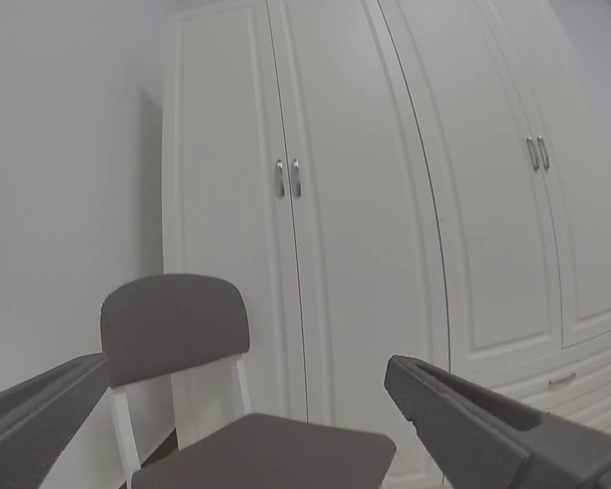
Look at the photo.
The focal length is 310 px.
Q: Measured from the camera, is the spot at 336,21 farther than the spot at 0,26?
A: Yes.
Q: From this vantage point, how far off is the spot at 100,233? (in cm)
A: 83.2
Q: Camera distance of the spot at 214,356? (in cm)
A: 65.9
Q: The spot at 134,338 or the spot at 389,12, farther from camera?
A: spot at 389,12
Q: how far is it the spot at 134,338 to the spot at 402,0
(in cm)
A: 129.4
Q: What's the z-distance of the spot at 402,0 from the camera? (in cm)
A: 88.4
Q: how far apart the spot at 389,12 and the spot at 214,356
(in cm)
A: 118.8
